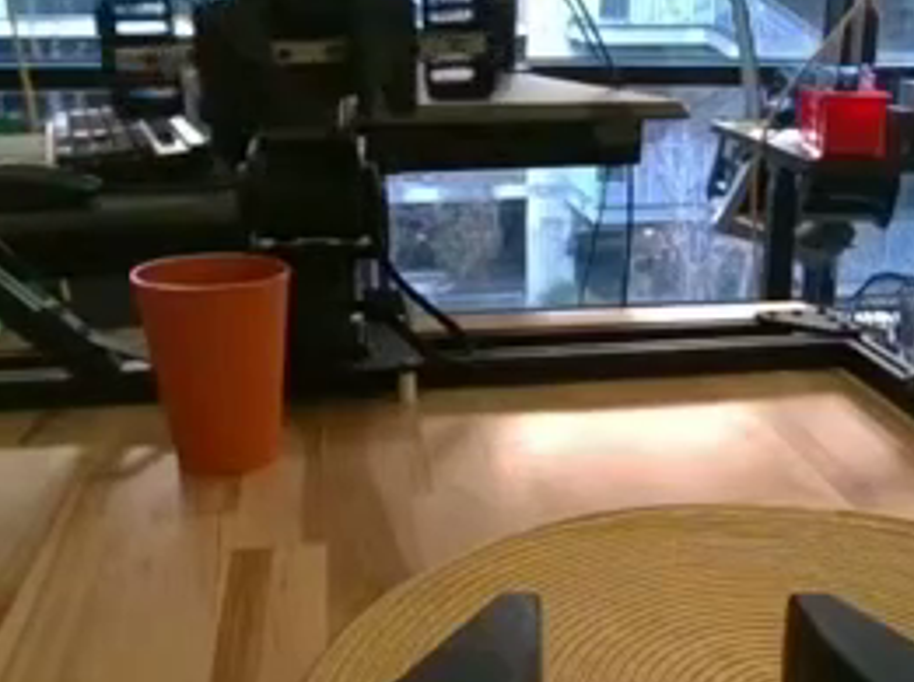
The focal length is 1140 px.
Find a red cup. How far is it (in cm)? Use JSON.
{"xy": [211, 299], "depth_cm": 56.8}
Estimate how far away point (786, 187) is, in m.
2.706
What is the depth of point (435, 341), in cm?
79.2
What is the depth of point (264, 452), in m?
0.620
